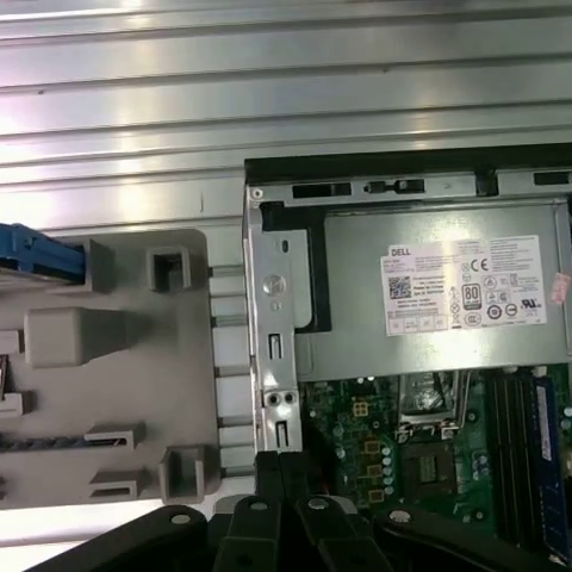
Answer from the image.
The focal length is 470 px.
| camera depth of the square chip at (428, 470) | 36 centimeters. |
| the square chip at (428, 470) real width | 4 centimeters. |
